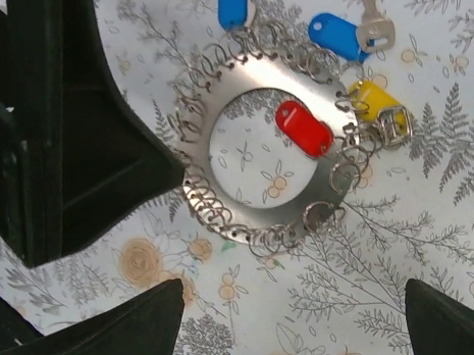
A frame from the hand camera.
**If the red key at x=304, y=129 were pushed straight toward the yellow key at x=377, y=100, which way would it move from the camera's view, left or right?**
right

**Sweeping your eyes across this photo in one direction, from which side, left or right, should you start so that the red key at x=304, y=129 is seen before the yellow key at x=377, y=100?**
left

